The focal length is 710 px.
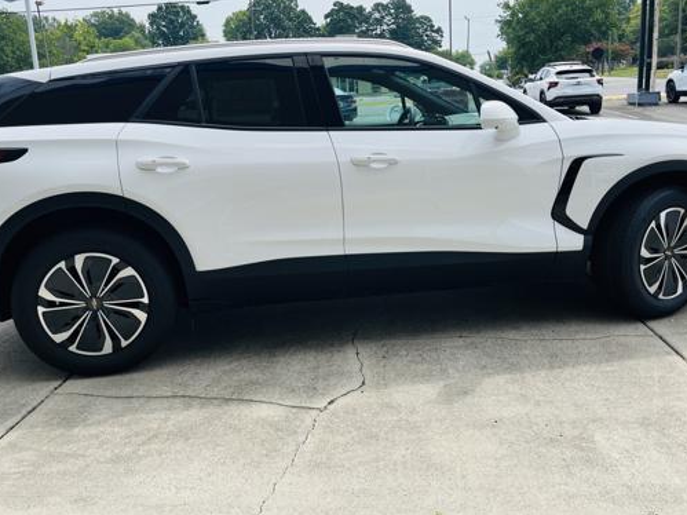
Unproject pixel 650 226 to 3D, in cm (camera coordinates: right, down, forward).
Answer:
(183, -19, 420)

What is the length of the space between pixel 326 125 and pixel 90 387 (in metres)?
1.91

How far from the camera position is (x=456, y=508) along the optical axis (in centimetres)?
257

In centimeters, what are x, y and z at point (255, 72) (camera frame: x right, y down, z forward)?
(-49, -103, 389)

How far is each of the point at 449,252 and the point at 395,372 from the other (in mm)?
764

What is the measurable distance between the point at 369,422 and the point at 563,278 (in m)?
1.68

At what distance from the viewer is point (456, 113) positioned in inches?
159

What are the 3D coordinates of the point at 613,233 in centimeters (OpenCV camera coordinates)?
(161, -15, 421)

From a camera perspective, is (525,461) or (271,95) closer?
(525,461)

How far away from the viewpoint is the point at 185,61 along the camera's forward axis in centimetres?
385

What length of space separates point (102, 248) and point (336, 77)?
1.58m

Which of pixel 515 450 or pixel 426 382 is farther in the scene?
pixel 426 382

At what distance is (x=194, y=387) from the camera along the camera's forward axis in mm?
3705

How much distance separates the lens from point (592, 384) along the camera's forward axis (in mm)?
3531

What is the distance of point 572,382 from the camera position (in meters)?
3.57

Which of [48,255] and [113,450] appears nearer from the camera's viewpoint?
[113,450]

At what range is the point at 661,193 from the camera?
4.22 metres

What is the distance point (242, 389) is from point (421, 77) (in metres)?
2.01

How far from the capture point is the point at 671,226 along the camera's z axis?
425cm

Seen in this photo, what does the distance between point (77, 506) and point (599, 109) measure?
24108 mm

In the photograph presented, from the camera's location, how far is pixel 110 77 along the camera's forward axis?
382 centimetres
